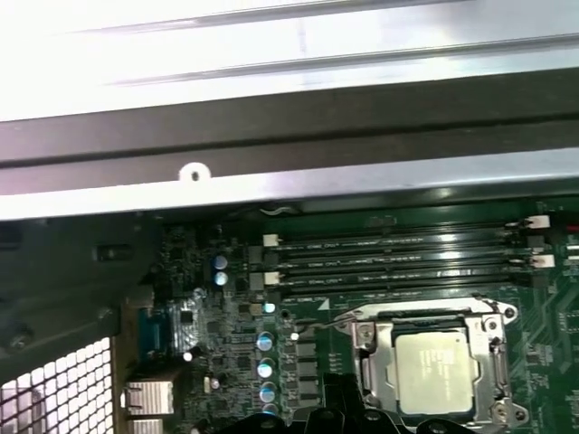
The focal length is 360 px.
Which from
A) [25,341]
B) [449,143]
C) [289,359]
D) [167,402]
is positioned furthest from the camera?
[289,359]

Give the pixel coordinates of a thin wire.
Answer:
[326,325]

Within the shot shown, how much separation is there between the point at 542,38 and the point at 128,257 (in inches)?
10.99

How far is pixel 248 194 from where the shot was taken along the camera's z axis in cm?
6.4

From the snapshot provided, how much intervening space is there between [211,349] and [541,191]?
0.680 ft

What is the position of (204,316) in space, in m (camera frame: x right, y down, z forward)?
(-0.050, 0.056, 0.211)

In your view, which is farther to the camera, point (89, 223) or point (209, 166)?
point (89, 223)

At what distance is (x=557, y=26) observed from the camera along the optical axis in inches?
9.11

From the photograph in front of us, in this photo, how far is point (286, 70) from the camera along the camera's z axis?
23.7 cm

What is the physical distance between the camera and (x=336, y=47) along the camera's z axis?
0.772ft

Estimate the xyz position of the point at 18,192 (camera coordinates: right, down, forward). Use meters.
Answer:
(-0.050, -0.005, 0.066)

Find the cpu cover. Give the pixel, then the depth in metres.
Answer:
(370,347), 0.199 metres

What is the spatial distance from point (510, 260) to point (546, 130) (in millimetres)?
163

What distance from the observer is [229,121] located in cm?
6.3

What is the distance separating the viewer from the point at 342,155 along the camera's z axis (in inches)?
2.47

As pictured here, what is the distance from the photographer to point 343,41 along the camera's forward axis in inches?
9.26

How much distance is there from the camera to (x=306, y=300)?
20.7cm

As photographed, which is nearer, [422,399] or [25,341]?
[25,341]
